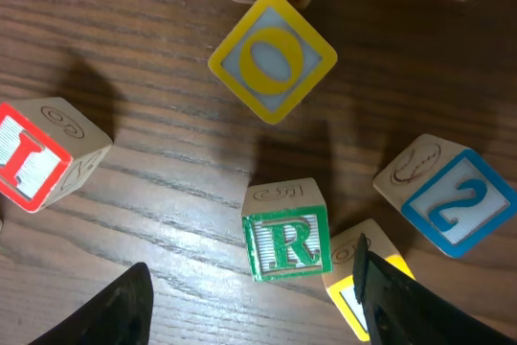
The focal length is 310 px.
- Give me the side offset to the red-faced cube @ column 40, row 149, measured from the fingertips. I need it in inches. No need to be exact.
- 3 inches left
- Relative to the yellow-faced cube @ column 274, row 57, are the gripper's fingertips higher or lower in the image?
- lower
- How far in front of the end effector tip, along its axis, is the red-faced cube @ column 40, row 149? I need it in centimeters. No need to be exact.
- 3 centimeters
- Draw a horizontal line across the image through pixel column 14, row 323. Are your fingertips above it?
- yes
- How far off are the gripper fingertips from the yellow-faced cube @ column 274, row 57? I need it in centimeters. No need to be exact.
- 7 centimeters
